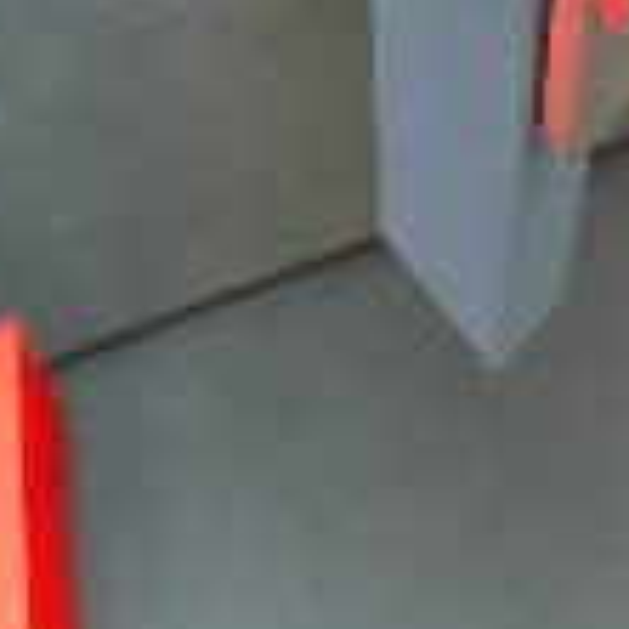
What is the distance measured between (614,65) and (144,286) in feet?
0.91

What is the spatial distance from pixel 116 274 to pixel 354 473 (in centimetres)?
11.4

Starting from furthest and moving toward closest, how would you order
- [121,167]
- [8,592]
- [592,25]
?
[121,167], [8,592], [592,25]

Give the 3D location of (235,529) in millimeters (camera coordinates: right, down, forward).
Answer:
(-29, 60, 350)

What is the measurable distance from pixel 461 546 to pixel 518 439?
0.132 feet

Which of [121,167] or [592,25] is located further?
[121,167]

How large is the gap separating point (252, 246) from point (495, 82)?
0.25 m

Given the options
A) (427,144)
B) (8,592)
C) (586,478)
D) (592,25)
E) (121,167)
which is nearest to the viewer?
(592,25)

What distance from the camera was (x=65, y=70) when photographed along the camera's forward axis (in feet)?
1.16

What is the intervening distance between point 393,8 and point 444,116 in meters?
0.02

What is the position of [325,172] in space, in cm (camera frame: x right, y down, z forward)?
(0.5, -4.5, 37.6)

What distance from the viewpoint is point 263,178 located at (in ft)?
1.22

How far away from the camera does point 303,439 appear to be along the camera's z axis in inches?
14.24

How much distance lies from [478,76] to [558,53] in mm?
20

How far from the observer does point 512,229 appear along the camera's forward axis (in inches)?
6.17

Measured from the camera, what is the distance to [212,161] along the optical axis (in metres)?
0.37

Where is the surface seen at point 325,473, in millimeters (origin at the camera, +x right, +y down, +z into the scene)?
(5, 46, 355)

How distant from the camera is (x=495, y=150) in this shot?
147mm

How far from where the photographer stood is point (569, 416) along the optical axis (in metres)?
0.35

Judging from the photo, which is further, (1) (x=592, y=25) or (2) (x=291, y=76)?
(2) (x=291, y=76)

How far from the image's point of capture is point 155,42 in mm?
355

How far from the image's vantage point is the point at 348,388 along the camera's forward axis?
14.48 inches

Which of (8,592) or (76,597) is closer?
(8,592)
